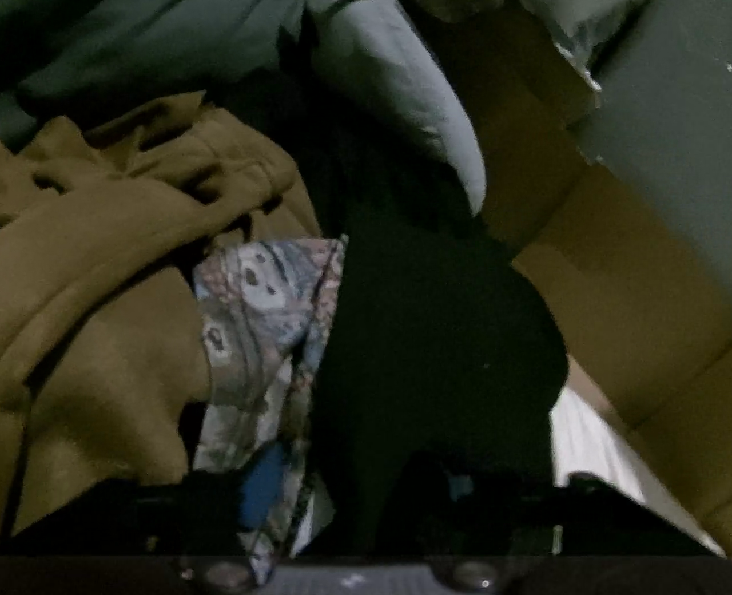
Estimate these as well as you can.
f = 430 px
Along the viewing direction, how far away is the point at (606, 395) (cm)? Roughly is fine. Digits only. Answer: 52
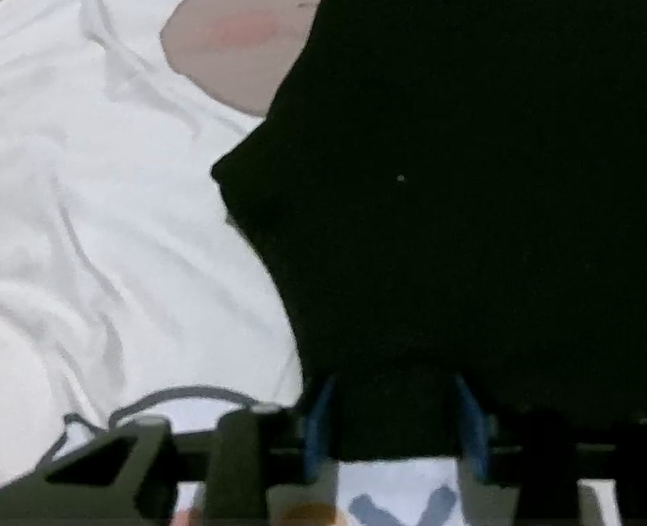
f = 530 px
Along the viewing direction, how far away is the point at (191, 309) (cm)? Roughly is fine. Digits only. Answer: 18
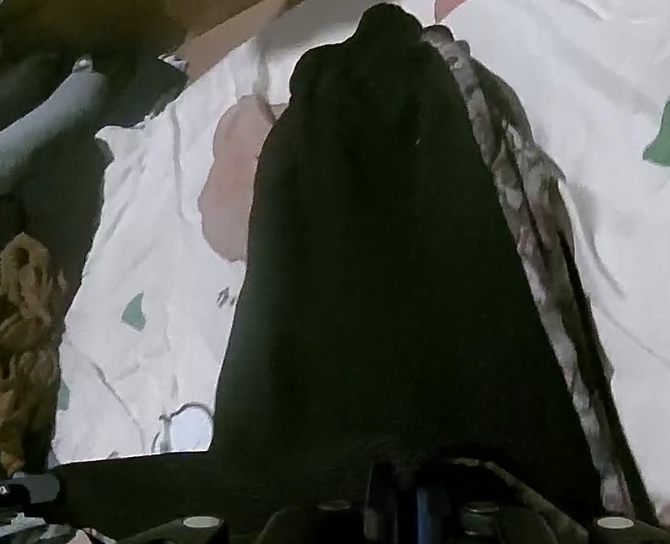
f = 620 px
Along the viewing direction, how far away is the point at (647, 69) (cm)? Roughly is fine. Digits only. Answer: 28
